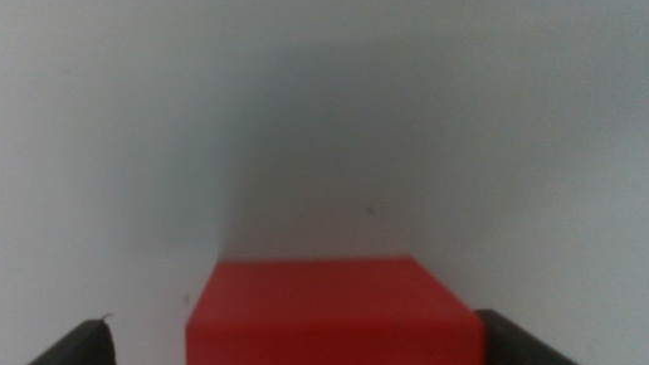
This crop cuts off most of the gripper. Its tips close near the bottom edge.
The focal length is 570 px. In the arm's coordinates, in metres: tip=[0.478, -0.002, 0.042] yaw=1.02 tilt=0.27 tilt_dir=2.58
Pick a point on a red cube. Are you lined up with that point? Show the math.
Red cube: pixel (331, 351)
Where the gripper would land: (293, 352)
Offset right in the picture ≈ 0.006 m
Offset up in the picture ≈ 0.006 m
Picture right, in the arm's axes = (cos(yaw), sin(yaw)) = (cos(1.02), sin(1.02)) = (0.523, 0.852)
Picture up, in the arm's axes = (-sin(yaw), cos(yaw)) = (-0.852, 0.523)
Move = offset right × picture right + offset up × picture up = 0.006 × (0.523, 0.852) + 0.006 × (-0.852, 0.523) = (-0.002, 0.008) m
Goal = tip + move = (0.478, -0.002) + (-0.002, 0.008) = (0.476, 0.006) m
Length of the move = √((-0.002)² + 0.008²) = 0.008 m
Lined up (within 0.02 m)? 0.008 < 0.02, so yes
